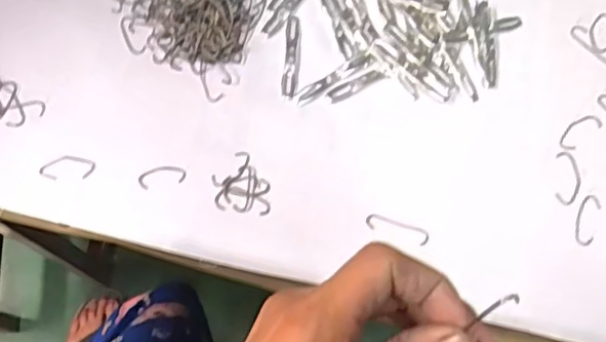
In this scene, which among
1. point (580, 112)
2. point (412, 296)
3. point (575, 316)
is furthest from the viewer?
point (580, 112)

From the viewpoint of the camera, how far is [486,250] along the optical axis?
44.1cm

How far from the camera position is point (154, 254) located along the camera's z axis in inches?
16.80

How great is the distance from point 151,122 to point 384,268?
0.893ft

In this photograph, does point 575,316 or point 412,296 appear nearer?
point 412,296

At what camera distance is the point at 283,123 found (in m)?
0.455

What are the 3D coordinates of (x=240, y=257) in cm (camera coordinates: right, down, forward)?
(-4.4, 5.9, 42.4)

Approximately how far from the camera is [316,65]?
470 mm

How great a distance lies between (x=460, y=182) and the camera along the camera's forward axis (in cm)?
45.5

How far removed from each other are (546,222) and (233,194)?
0.217 meters

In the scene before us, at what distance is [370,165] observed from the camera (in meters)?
0.452

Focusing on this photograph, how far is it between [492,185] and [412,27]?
0.437 feet

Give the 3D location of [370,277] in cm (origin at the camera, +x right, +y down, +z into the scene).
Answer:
(2.3, 3.7, 22.2)

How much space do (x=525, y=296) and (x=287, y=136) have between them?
0.631 ft

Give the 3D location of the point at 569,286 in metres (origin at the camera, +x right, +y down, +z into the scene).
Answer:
(0.176, 0.076, 0.439)

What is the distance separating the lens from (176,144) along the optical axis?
1.450 ft

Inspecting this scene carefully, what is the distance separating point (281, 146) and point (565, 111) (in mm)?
211

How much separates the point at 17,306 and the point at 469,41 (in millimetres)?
983

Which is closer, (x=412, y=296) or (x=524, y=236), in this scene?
(x=412, y=296)

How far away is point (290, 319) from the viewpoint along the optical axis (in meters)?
0.219

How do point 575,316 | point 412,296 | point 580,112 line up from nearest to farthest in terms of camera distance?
1. point 412,296
2. point 575,316
3. point 580,112

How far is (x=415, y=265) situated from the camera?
227mm
